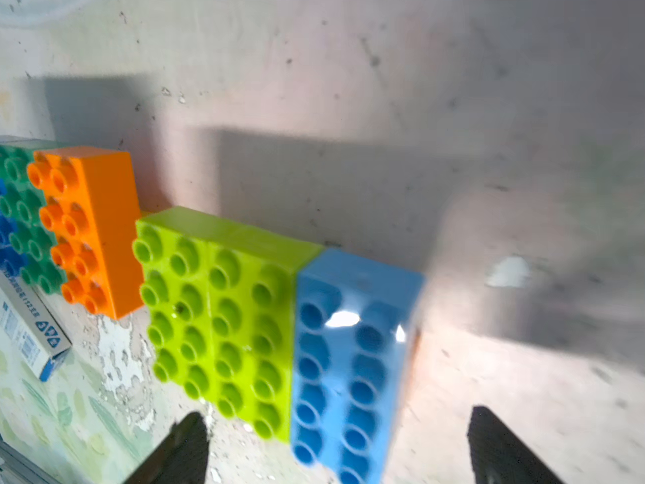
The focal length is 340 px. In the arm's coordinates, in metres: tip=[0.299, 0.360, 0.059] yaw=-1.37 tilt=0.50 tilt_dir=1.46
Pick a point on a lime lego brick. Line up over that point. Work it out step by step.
Lime lego brick: at (220, 269)
Spot straight below the gripper: (335, 418)
Error right in the picture ≈ -0.038 m
Error up in the picture ≈ 0.036 m
Picture right, in the arm's axes = (cos(yaw), sin(yaw)) = (cos(-1.37), sin(-1.37)) = (0.199, -0.980)
Picture up, in the arm's axes = (-sin(yaw), cos(yaw)) = (0.980, 0.199)
Move = error right * picture right + error up * picture up = -0.038 * (0.199, -0.980) + 0.036 * (0.980, 0.199) = (0.028, 0.044) m
New position = tip + move = (0.299, 0.360) + (0.028, 0.044) = (0.327, 0.404) m
Distance to move = sqrt(0.028^2 + 0.044^2) = 0.052 m
Lined up before moving (within 0.02 m)? 0.052 >= 0.02, so no
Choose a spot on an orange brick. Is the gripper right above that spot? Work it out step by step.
Orange brick: at (83, 177)
Spot straight below the gripper: (335, 418)
Error right in the picture ≈ -0.100 m
Error up in the picture ≈ 0.056 m
Picture right, in the arm's axes = (cos(yaw), sin(yaw)) = (cos(-1.37), sin(-1.37)) = (0.199, -0.980)
Picture up, in the arm's axes = (-sin(yaw), cos(yaw)) = (0.980, 0.199)
Move = error right * picture right + error up * picture up = -0.100 * (0.199, -0.980) + 0.056 * (0.980, 0.199) = (0.035, 0.109) m
New position = tip + move = (0.299, 0.360) + (0.035, 0.109) = (0.334, 0.469) m
Distance to move = sqrt(0.035^2 + 0.109^2) = 0.114 m
Lined up (within 0.02 m)? 0.114 >= 0.02, so no
